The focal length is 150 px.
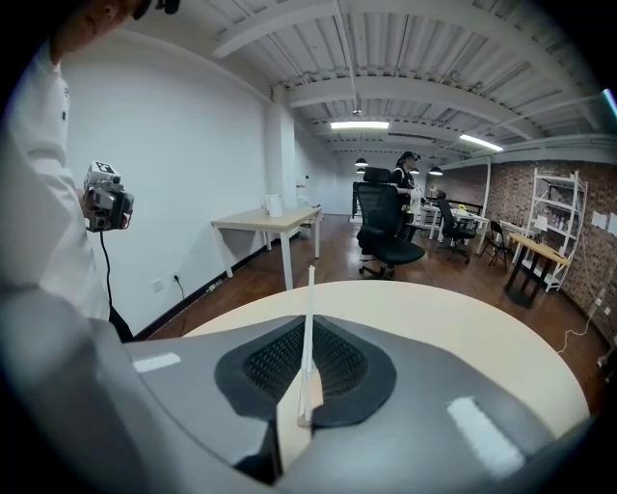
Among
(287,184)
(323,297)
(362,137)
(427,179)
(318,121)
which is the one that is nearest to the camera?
(323,297)

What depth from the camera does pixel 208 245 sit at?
1.43m

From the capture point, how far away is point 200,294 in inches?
52.25

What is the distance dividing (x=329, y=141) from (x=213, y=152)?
5.15m

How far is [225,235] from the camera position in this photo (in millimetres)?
1631

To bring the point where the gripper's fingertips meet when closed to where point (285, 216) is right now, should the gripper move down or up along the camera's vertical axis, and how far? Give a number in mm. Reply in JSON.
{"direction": "up", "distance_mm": 348}

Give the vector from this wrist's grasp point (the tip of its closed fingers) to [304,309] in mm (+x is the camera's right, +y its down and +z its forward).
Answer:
(-9, 106, 238)

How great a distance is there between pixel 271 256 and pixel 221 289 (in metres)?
0.97

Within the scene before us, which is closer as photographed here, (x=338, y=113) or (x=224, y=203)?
(x=224, y=203)

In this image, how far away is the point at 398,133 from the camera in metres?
3.35

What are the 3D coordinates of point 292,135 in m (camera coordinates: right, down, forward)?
(-0.343, -2.107, 2.389)

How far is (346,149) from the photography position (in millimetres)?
5060

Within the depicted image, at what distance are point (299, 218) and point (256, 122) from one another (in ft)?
6.07

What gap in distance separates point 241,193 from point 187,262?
1119 mm

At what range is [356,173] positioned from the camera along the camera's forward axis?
19.115 feet

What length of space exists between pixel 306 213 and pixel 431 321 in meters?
1.47

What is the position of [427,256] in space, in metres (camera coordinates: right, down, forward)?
(2.054, 0.187, 2.149)

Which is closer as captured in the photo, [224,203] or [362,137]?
[224,203]

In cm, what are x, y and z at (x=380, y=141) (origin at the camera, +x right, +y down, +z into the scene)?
(264.2, -394.6, 450.7)

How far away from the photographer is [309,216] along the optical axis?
5.148 ft

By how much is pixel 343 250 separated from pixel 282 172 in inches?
66.91

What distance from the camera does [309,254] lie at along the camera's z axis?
2343 millimetres

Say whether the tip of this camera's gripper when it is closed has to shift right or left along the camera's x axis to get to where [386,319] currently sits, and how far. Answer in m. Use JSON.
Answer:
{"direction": "right", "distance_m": 0.190}

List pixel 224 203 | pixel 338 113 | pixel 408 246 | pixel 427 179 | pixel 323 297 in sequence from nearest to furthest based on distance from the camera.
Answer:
pixel 323 297, pixel 408 246, pixel 224 203, pixel 338 113, pixel 427 179

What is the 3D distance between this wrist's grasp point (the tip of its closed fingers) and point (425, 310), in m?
0.40

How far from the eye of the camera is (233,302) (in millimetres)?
1317

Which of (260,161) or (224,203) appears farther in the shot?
(260,161)
